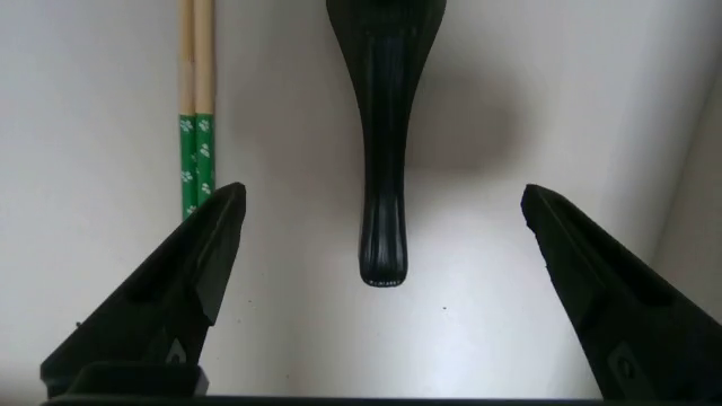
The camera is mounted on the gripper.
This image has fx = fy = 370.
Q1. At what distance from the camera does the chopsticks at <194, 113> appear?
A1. 0.165m

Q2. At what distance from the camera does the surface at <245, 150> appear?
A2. 0.174m

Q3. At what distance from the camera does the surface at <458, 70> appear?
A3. 0.159m

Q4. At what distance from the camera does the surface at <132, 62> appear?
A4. 0.160m

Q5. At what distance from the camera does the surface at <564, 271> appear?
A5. 0.101m

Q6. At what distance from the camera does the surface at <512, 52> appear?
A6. 0.156m

